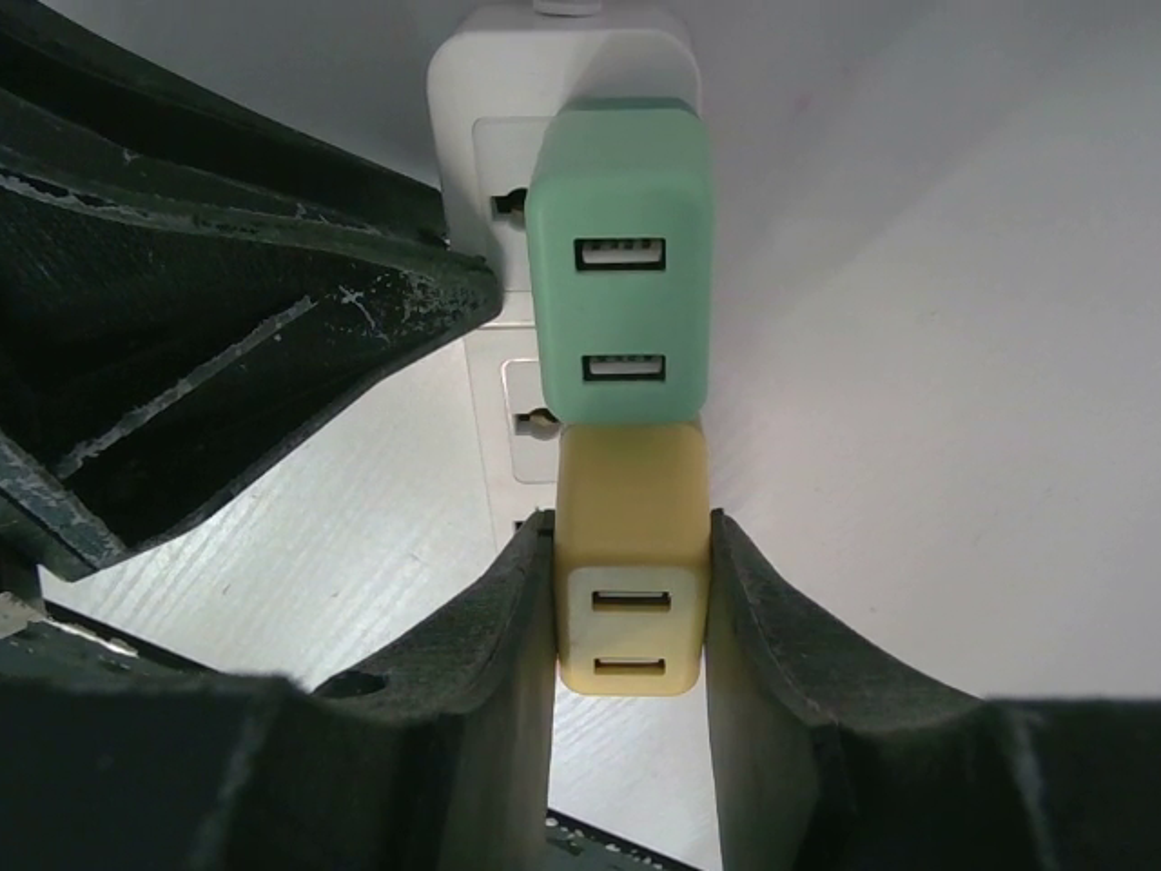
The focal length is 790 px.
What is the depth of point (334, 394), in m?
0.142
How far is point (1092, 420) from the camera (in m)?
0.216
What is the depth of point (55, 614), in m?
0.250
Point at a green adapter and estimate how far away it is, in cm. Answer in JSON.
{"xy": [617, 207], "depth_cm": 10.1}
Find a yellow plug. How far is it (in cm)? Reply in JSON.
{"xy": [634, 503], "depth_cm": 12.3}
